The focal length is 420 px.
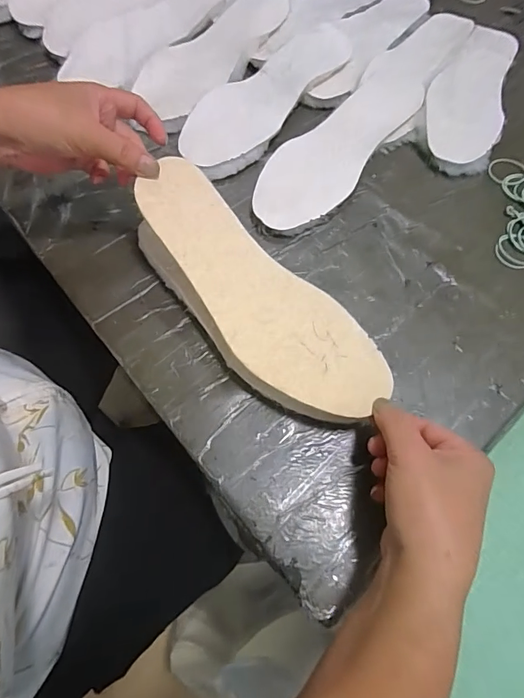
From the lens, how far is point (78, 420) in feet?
1.288

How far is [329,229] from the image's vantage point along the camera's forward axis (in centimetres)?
42.3

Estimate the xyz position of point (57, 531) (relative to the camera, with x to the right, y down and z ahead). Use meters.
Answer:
(-0.154, 0.137, 0.322)

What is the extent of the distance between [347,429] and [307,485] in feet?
0.181

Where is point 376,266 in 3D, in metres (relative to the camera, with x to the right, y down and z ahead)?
(0.112, -0.081, 0.405)

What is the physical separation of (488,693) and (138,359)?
0.373m

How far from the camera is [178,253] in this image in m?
0.340

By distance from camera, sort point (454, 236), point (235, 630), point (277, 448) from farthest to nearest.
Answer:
point (235, 630)
point (454, 236)
point (277, 448)

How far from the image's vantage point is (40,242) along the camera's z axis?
40.4 cm

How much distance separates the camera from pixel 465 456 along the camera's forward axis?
0.869 ft

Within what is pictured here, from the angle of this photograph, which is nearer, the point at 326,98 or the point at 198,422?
the point at 198,422

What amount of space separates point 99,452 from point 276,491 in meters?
0.191

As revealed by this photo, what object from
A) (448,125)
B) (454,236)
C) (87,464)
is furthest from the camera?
(448,125)

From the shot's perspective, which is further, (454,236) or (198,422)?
(454,236)

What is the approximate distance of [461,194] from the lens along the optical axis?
442 mm

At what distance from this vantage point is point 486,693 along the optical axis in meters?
0.324

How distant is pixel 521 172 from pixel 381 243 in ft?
0.627

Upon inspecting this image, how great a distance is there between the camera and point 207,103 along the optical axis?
46.1 cm

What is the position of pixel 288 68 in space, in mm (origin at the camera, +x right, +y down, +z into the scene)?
(32, -332, 481)

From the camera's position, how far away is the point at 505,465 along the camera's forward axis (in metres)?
0.383

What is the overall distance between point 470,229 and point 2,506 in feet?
1.473

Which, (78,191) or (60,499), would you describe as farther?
(78,191)

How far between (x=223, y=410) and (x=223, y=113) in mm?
330
